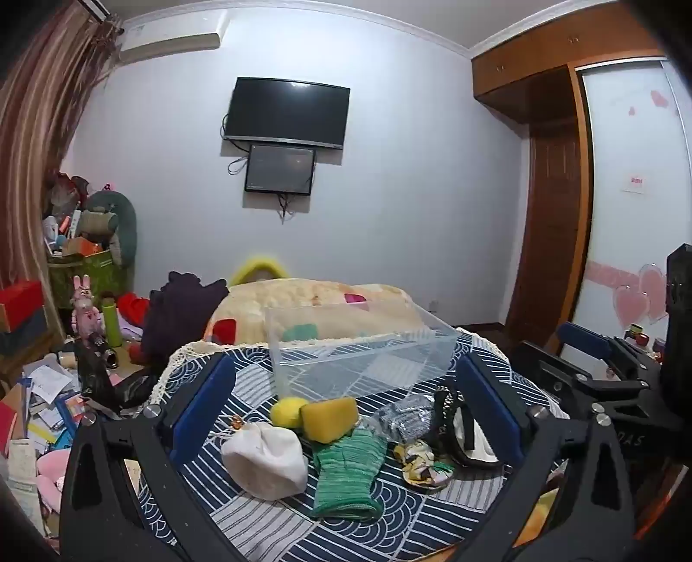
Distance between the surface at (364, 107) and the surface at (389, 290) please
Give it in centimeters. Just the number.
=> 128
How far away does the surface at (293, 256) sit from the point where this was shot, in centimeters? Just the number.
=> 166
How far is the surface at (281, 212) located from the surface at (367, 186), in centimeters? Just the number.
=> 58
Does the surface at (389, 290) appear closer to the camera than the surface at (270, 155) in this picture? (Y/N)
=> Y
